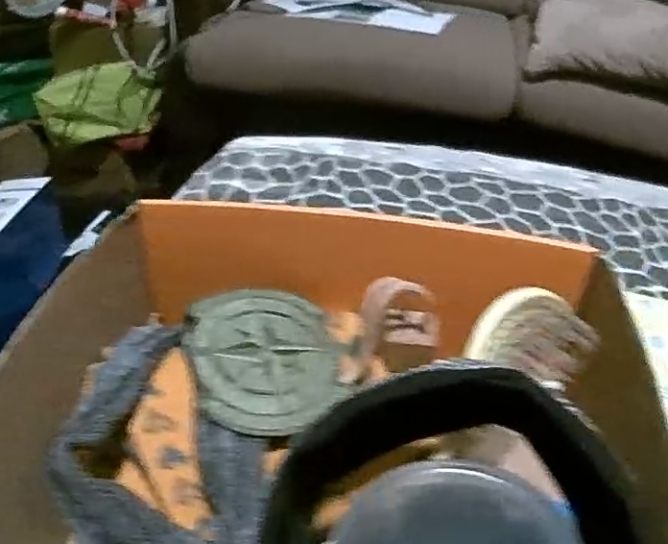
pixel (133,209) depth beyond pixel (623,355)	7.1 cm
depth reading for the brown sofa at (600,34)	85.3 cm
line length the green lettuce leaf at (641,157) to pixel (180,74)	no green lettuce leaf in view
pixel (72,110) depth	112.2 cm
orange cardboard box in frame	yes
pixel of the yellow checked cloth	no yellow checked cloth visible
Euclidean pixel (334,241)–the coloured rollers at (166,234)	no coloured rollers visible
